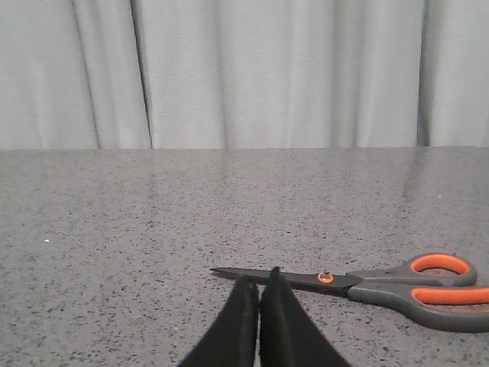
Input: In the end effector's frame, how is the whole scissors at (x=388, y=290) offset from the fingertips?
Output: right 85 millimeters, then down 86 millimeters, then forward 134 millimeters
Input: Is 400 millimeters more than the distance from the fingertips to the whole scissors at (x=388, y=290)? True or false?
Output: true
